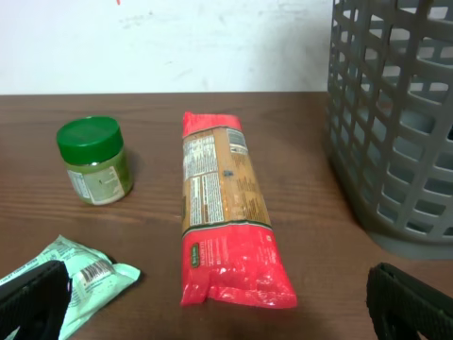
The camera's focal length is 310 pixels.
In OpenGL-style texture coordinates with v = 0 at the bottom of the image, which has the greater v, the pale green pouch or the green-lidded jar? The green-lidded jar
If the image is covered over from the top downward, is the pale green pouch hidden before the green-lidded jar? No
